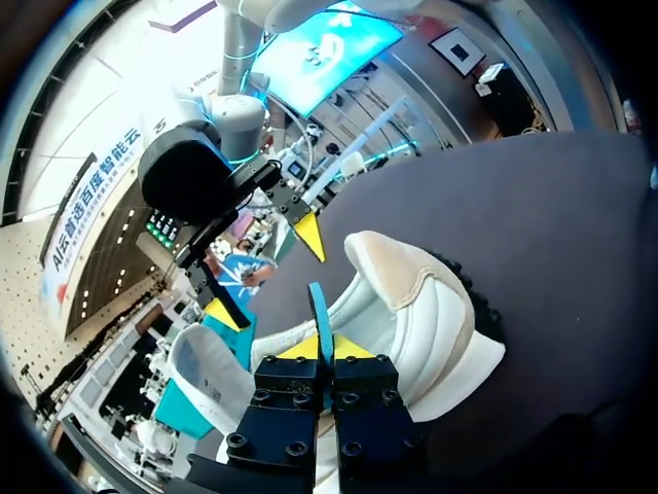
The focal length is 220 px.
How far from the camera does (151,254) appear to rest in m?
5.967

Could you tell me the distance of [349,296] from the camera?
0.151 metres

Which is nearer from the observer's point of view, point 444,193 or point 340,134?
point 444,193

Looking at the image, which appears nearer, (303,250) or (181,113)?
(181,113)

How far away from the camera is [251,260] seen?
4.897 feet

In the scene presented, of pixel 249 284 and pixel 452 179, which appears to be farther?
pixel 249 284

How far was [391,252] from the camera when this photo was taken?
10.3 centimetres

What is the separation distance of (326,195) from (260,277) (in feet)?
7.562

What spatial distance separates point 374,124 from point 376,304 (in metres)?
2.477

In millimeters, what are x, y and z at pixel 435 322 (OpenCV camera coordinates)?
(51, 33, 90)

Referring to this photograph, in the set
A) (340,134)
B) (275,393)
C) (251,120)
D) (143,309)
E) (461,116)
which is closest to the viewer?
(275,393)

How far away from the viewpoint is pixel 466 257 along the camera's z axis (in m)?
0.185

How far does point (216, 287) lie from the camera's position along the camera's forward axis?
0.571ft

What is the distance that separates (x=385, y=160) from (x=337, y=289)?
3998 mm

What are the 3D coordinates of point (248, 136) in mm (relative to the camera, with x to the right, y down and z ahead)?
(-123, -181, 289)

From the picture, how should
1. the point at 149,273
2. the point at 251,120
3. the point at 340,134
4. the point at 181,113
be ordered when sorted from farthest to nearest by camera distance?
the point at 149,273 > the point at 340,134 > the point at 251,120 > the point at 181,113

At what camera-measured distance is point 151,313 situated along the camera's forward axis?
17.474 ft

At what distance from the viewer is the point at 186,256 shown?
173mm

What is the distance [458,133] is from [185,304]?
8.413 metres

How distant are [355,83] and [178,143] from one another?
3.764m

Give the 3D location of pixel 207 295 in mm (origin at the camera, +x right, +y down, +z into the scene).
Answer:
(-103, 37, 164)

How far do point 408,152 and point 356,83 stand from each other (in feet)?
4.722

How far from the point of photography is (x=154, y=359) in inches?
140.30
